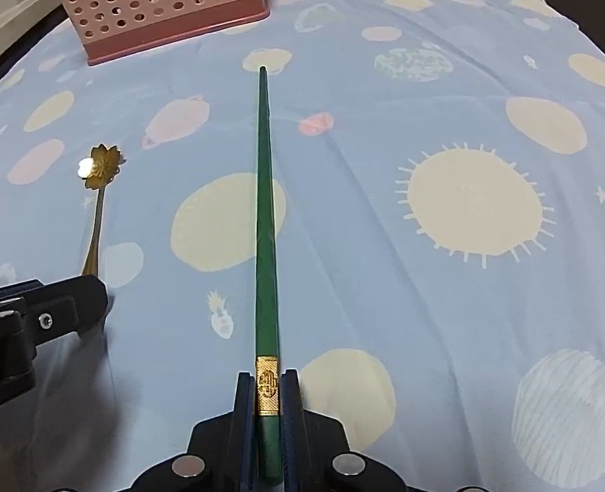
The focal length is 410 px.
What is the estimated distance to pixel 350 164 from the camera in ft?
0.606

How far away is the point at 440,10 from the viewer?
30.3cm

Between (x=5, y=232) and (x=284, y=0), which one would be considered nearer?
(x=5, y=232)

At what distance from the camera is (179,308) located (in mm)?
149

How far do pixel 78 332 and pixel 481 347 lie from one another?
15.4cm

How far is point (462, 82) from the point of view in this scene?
22.2 centimetres

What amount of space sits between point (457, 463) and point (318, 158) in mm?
141

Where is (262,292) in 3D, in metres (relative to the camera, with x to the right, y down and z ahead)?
(-0.014, 0.017, 0.146)

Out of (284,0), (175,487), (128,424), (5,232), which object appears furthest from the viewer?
(284,0)

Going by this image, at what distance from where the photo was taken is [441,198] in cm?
16.6

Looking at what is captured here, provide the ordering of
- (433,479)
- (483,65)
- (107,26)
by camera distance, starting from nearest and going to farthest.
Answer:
(433,479) → (483,65) → (107,26)

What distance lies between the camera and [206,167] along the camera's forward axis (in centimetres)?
19.9

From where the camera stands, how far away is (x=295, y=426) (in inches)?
3.31

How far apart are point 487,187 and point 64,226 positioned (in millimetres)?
209

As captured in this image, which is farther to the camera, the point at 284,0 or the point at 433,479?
the point at 284,0

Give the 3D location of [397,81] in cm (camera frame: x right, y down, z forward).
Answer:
(5.8, -9.9, 22.7)

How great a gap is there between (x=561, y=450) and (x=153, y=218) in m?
0.189

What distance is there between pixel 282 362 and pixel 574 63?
0.301 metres

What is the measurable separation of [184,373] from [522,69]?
270mm

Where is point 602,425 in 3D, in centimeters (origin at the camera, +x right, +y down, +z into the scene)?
(10.1, 5.5, 9.8)

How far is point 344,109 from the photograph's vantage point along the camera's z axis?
21.3cm

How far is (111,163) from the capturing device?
0.675 ft

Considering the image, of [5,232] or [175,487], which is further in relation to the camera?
[5,232]
